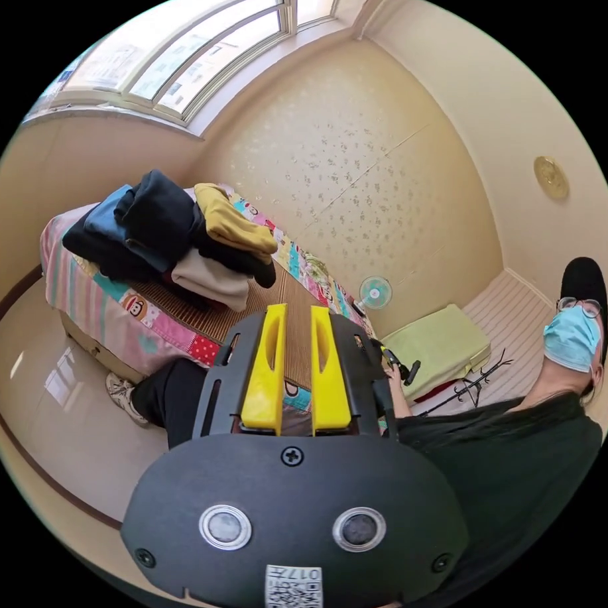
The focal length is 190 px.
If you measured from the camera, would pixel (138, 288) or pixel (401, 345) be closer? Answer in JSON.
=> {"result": "pixel (138, 288)"}
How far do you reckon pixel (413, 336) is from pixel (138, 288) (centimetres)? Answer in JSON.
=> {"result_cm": 291}
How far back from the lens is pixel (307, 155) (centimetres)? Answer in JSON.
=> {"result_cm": 145}
